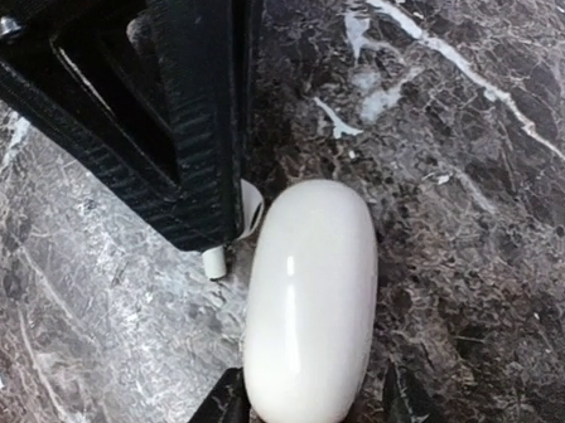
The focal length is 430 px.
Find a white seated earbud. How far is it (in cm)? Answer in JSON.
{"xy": [314, 277], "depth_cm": 8.3}
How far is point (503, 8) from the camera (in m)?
0.150
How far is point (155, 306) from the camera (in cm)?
11.2
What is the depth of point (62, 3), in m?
0.065
